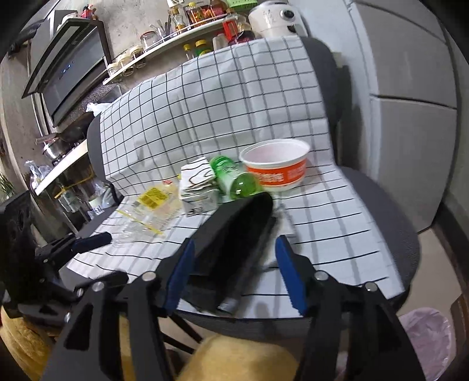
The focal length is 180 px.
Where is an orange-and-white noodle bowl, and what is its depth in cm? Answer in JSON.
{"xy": [277, 168], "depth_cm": 29.9}
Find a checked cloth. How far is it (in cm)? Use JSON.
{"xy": [223, 97], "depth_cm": 37.1}
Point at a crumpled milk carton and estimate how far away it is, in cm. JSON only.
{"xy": [198, 188], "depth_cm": 32.5}
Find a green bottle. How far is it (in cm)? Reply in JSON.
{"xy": [237, 180], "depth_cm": 31.5}
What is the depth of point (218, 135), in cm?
41.3
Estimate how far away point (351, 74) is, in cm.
33.9
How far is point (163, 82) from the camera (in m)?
0.36
